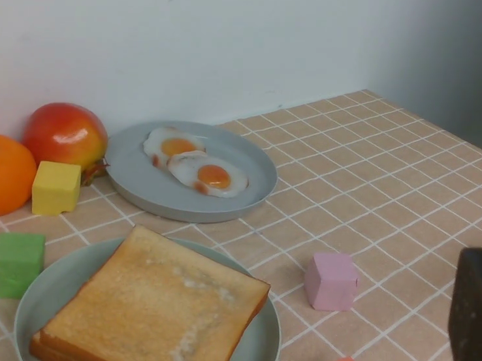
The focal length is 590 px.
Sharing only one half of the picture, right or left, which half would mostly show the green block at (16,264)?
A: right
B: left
B

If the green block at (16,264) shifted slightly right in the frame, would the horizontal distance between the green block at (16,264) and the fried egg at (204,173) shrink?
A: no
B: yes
B

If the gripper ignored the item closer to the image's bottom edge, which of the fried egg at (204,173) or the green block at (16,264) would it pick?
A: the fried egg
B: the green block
A

